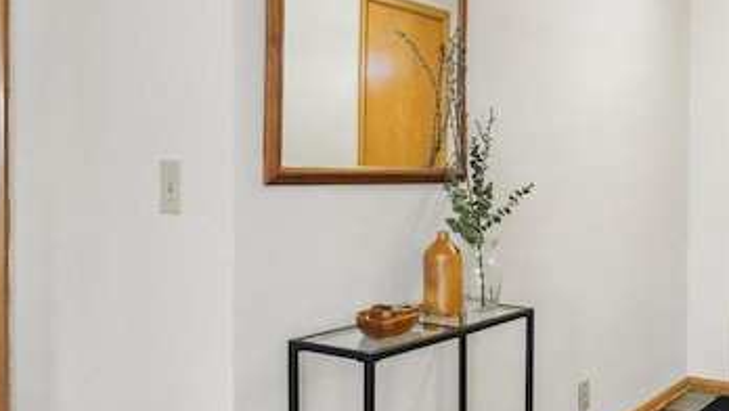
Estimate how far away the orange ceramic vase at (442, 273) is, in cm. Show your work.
Edge pixels: (443, 230), (442, 317)
Actual size ~ 23.0 cm
Apparent size = sqrt((443 - 442)**2 + (317 - 230)**2) = 87 px
Focal length ~ 810 px
Depth = focal length * actual size / apparent size = 810 * 23.0 / 87 = 214.1 cm
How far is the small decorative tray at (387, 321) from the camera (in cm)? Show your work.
Edge pixels: (355, 320), (418, 320)
Actual size ~ 15.0 cm
Apparent size = 418 - 355 = 63 px
Depth = focal length * actual size / apparent size = 810 * 15.0 / 63 = 192.9 cm
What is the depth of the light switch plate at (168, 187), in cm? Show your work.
Edge pixels: (170, 159), (170, 214)
Actual size ~ 12.8 cm
Apparent size = 214 - 159 = 55 px
Depth = focal length * actual size / apparent size = 810 * 12.8 / 55 = 188.5 cm
